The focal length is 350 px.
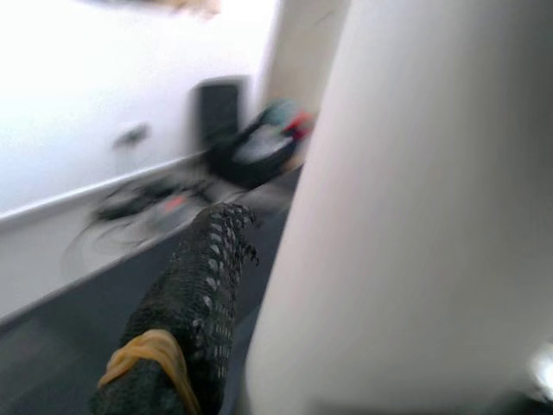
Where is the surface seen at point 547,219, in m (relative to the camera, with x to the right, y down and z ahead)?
(0.035, 0.002, 0.044)

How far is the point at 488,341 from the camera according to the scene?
5.3 cm

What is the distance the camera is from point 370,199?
50mm

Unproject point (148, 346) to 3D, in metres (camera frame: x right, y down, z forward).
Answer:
(-0.027, 0.030, 0.073)

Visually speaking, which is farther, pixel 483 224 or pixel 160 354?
pixel 160 354

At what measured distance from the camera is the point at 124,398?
6.2 centimetres

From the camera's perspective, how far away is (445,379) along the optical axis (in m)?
0.05

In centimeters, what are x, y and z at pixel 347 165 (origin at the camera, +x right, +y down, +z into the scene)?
(1.1, -0.6, 5.3)

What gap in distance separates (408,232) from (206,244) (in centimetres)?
4.2

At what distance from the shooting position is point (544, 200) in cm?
4.4

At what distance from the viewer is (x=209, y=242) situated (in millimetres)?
75

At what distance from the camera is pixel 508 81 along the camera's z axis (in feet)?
0.13

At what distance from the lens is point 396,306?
2.06 inches

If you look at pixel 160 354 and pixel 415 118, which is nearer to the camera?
pixel 415 118

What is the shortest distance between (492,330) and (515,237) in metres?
0.02

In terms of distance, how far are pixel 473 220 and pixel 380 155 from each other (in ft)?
0.05

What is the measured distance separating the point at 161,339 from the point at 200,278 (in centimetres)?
1.3

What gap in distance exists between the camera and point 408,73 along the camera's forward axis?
4.3 cm

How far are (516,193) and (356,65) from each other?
27 millimetres
